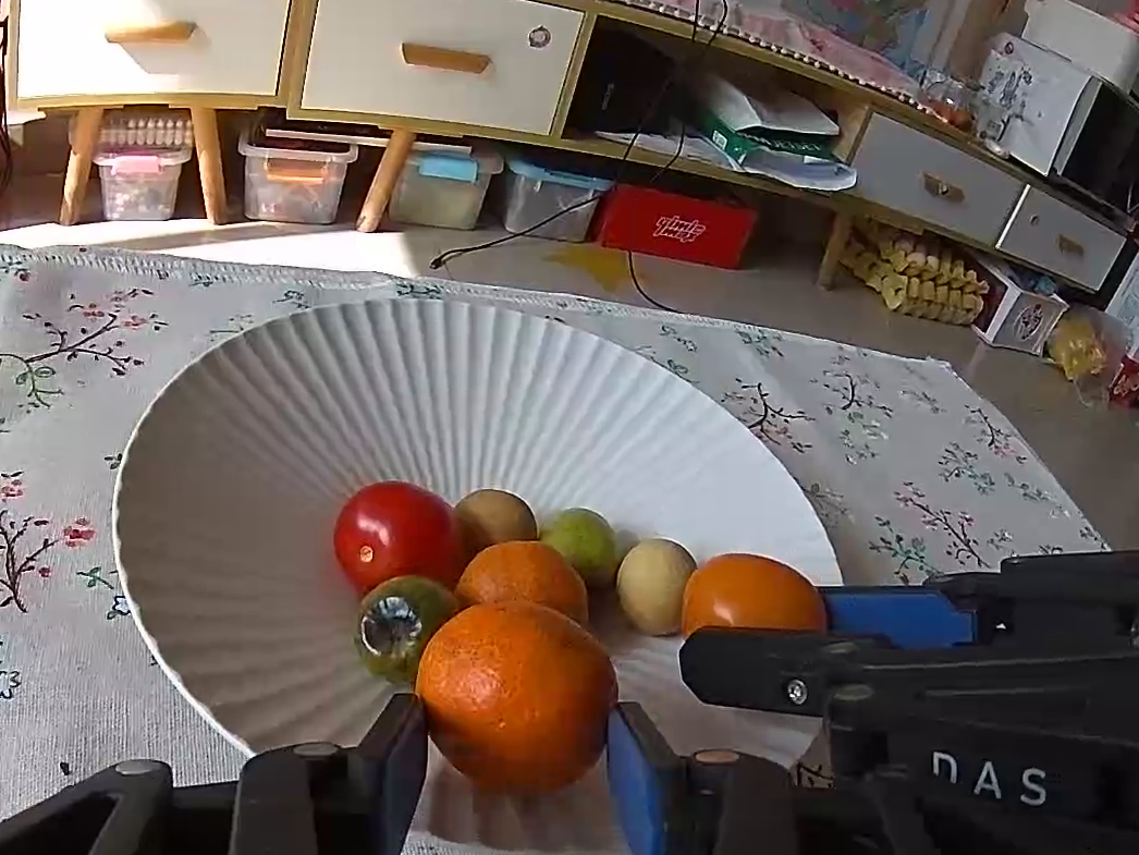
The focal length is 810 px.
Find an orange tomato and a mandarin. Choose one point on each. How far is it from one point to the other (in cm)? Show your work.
Orange tomato: at (754, 595), depth ~ 18.7 cm
Mandarin: at (522, 578), depth ~ 20.8 cm
Gap across the image ~ 5.5 cm
Depth gap = 20.8 - 18.7 = 2.1 cm
Total distance = sqrt(gap across the image**2 + depth gap**2) = sqrt(5.5**2 + 2.1**2) = 5.9 cm
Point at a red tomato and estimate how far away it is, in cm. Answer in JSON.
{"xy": [396, 535], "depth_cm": 21.5}
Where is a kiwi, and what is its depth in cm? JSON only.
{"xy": [494, 518], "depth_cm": 23.9}
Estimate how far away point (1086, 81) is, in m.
1.130
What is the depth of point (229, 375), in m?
0.239
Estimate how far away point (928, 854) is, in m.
0.072
